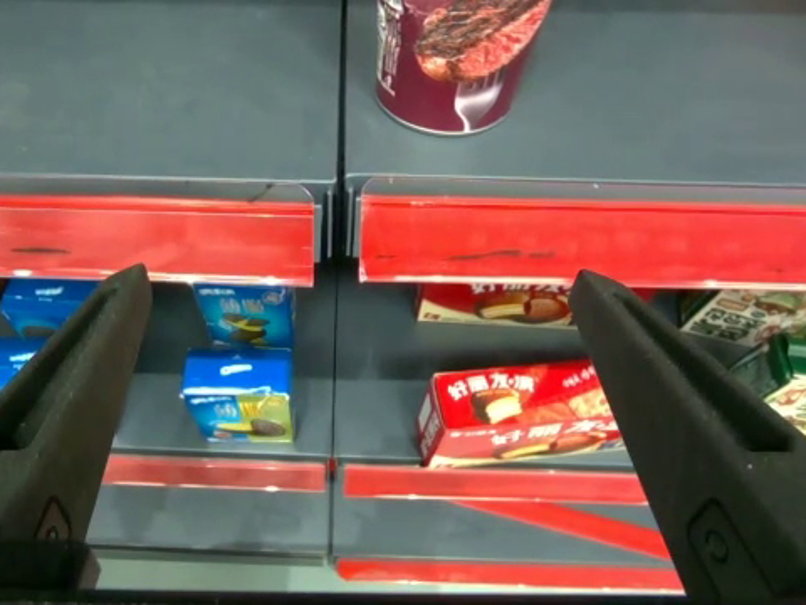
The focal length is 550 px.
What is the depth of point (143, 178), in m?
0.244
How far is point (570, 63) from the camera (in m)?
0.283
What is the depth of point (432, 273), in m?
0.253
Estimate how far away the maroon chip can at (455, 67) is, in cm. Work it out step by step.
Real size ≈ 6.1 cm
Endpoints: (378, 67), (521, 67)
Size in pixels = 521 - 378 = 143 px
Distance from the camera = focal length × real size / size in pixels = 550 × 6.1 / 143 = 23.5 cm
